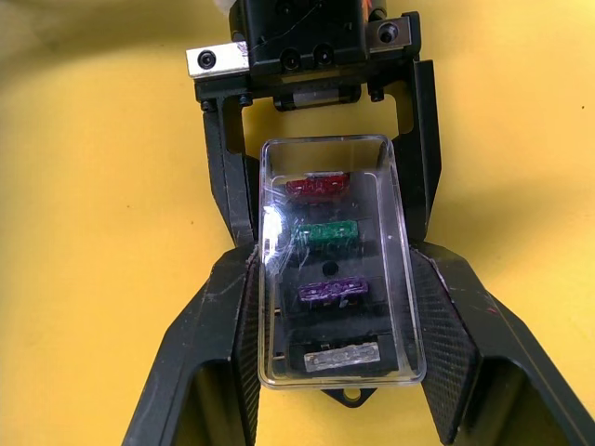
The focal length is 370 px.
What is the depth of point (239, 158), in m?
0.130
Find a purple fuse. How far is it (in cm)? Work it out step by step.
Position in the image: (325, 293)
Edge pixels: (299, 299), (367, 289)
Span in pixels = √((367 − 299)² + (299 − 289)²) = 69 px
Actual span ≈ 1.8 cm
Distance from the camera = focal length × actual span / span in pixels = 370 × 1.8 / 69 = 9.7 cm
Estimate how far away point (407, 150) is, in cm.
12.3
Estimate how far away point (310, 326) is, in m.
0.095
